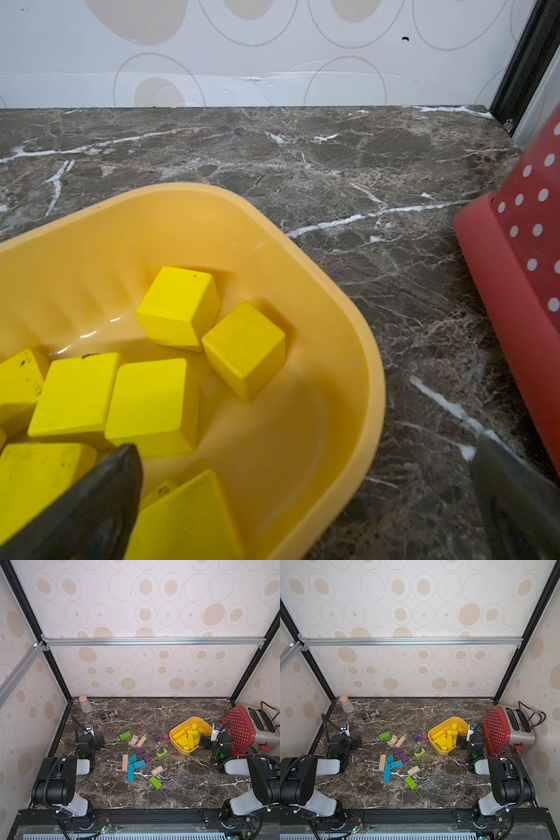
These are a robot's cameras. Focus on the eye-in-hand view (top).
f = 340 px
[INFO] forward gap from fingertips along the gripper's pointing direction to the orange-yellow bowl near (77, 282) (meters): 0.091
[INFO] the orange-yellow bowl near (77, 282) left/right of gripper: left
